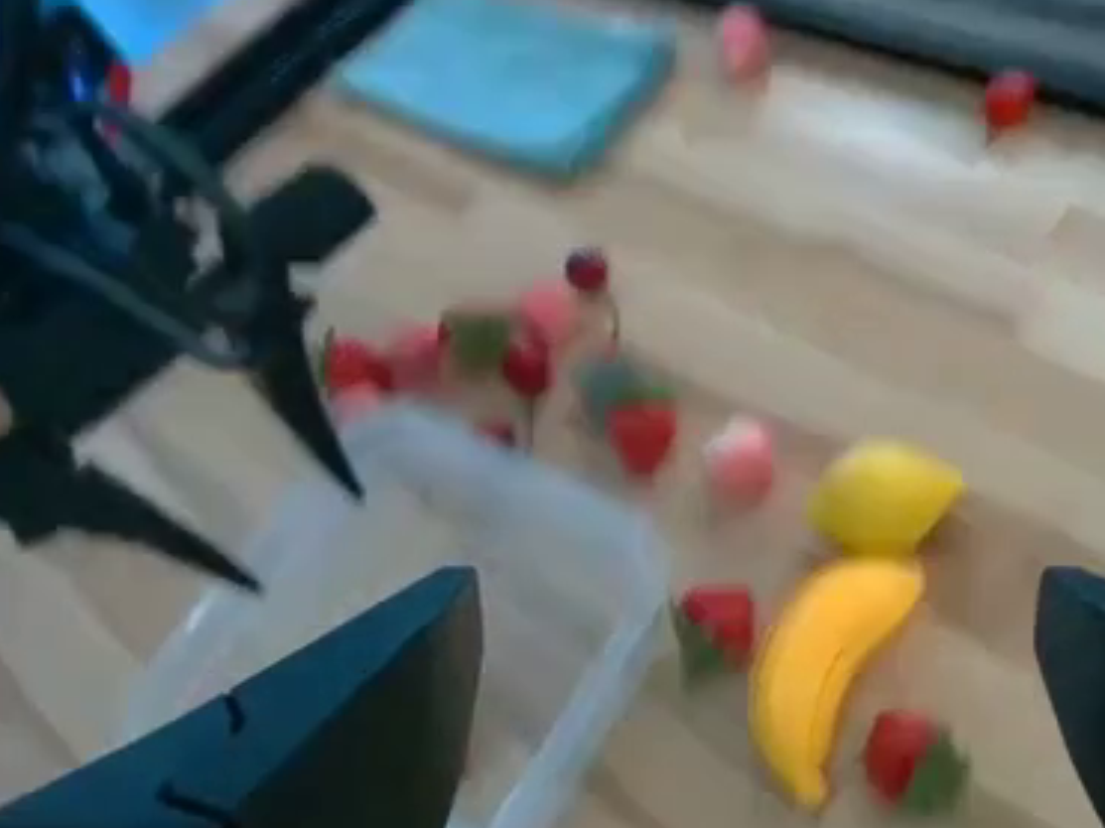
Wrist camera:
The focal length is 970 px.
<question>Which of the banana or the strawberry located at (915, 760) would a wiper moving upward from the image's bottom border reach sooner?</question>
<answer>the strawberry</answer>
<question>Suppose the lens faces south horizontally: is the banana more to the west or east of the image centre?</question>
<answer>west</answer>
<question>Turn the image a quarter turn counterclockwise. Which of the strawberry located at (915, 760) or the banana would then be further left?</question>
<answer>the banana</answer>
